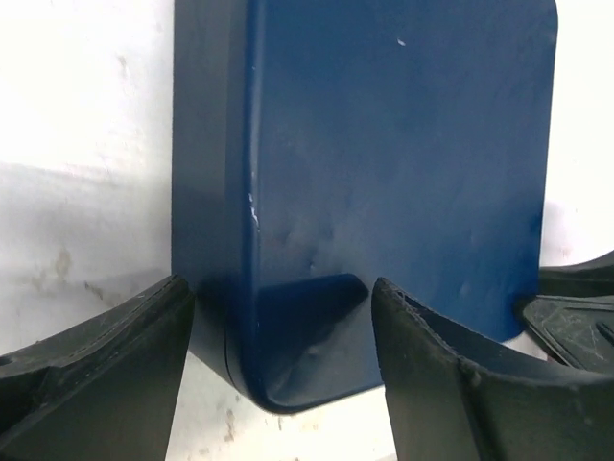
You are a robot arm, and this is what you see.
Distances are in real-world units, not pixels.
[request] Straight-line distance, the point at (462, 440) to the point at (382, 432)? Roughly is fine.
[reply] Close to 22 cm.
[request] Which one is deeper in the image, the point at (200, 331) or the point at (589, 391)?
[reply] The point at (200, 331) is further.
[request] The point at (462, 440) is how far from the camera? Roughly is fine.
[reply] Its depth is about 7 cm.
